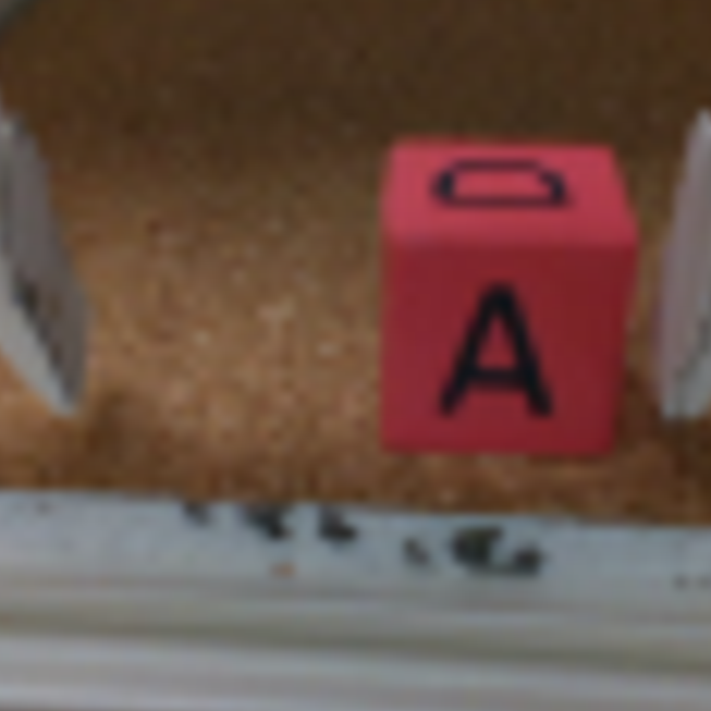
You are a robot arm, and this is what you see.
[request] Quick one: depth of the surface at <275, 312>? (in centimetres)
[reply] I'd estimate 22.8 cm.
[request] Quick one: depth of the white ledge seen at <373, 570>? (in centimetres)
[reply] I'd estimate 19.0 cm.
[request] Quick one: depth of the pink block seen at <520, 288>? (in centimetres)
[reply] I'd estimate 17.7 cm.
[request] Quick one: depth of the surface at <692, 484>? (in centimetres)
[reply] I'd estimate 18.6 cm.
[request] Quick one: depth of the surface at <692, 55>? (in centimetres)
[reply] I'd estimate 34.7 cm.
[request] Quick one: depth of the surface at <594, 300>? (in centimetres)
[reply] I'd estimate 17.7 cm.
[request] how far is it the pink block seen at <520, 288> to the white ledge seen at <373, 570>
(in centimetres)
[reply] Somewhere around 4.7 cm.
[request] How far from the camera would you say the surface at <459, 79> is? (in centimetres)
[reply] Looks like 33.0 cm.
